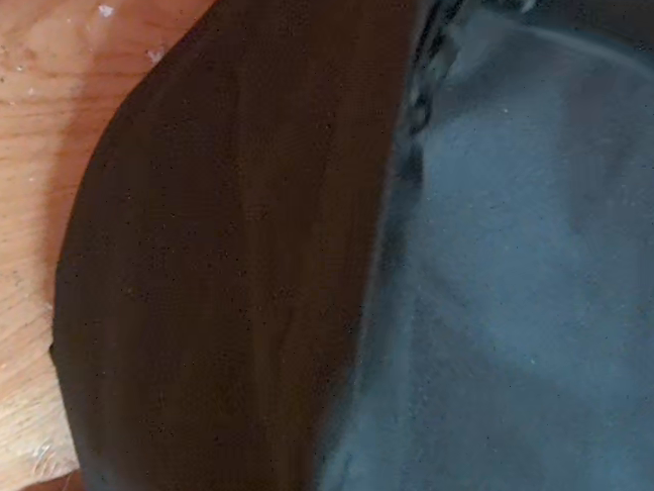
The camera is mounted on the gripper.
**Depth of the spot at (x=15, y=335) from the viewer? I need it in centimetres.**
about 19.5cm

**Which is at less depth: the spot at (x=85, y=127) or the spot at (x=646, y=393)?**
the spot at (x=85, y=127)

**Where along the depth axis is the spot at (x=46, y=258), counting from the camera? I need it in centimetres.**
about 19.3cm

